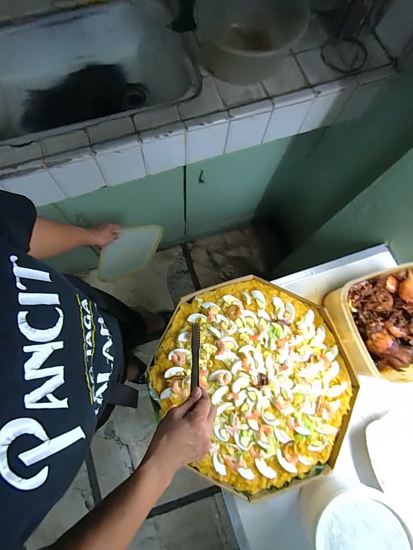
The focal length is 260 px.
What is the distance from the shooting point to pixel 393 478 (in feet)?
1.672

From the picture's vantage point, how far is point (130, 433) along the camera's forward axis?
111.6cm

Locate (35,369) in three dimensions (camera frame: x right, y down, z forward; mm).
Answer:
(-152, 85, 207)

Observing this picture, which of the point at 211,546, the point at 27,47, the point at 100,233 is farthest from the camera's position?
the point at 211,546

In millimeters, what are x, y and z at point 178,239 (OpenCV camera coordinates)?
(-162, -183, 1374)

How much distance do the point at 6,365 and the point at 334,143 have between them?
100.3 centimetres

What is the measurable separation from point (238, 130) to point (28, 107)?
0.668 meters

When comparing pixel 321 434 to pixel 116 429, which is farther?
pixel 116 429

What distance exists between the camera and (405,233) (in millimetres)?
627

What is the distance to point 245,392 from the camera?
50.8cm

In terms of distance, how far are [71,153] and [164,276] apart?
81.0 cm

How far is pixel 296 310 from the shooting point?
58.1 centimetres

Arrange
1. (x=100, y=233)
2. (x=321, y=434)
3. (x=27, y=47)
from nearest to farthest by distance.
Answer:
(x=321, y=434), (x=100, y=233), (x=27, y=47)

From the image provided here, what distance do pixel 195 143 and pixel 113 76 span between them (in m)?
0.466

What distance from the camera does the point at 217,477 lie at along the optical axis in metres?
0.472

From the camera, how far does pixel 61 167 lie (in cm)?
58.0

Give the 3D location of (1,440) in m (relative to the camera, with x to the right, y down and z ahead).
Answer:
(-0.157, 0.127, 0.173)

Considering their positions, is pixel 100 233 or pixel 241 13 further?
pixel 241 13

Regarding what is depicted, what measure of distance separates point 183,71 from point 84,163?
0.471 m

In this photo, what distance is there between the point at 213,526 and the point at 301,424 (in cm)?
97.7

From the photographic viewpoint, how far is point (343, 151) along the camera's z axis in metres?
0.891

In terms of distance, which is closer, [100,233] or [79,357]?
[79,357]

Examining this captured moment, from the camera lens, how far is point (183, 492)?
1.051 meters
